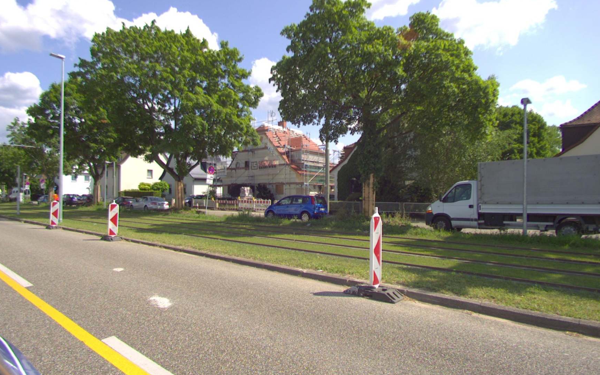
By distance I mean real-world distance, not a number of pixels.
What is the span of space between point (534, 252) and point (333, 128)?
13873 mm

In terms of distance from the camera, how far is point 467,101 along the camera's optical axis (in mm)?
13553

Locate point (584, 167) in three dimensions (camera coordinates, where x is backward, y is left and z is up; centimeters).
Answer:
(-1162, -925, 63)

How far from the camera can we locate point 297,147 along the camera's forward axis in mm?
40110

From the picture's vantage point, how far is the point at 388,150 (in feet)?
75.6

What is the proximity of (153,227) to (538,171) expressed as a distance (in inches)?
637

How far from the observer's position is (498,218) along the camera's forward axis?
1308 cm

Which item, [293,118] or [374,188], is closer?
[374,188]

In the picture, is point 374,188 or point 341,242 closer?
point 341,242

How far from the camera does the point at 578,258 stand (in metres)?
8.60

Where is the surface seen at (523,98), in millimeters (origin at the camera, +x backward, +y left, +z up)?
(-11772, -7436, 2890)

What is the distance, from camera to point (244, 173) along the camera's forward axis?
139 feet

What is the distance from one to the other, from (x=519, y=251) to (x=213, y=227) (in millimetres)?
12332

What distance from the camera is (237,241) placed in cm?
1155

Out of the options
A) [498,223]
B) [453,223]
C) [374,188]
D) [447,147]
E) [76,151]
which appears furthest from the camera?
[76,151]

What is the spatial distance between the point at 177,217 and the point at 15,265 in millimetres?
17090

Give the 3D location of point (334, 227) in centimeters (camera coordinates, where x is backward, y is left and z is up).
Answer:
(-1558, -152, -174)

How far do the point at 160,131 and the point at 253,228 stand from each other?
16795 mm

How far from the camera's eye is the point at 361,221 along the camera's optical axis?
16379 millimetres

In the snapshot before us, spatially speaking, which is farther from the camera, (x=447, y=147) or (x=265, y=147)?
(x=265, y=147)

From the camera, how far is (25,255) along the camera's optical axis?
26.2 feet

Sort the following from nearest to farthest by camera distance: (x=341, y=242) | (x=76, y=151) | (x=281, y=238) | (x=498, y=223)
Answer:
(x=341, y=242) → (x=281, y=238) → (x=498, y=223) → (x=76, y=151)

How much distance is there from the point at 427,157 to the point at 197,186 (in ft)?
120
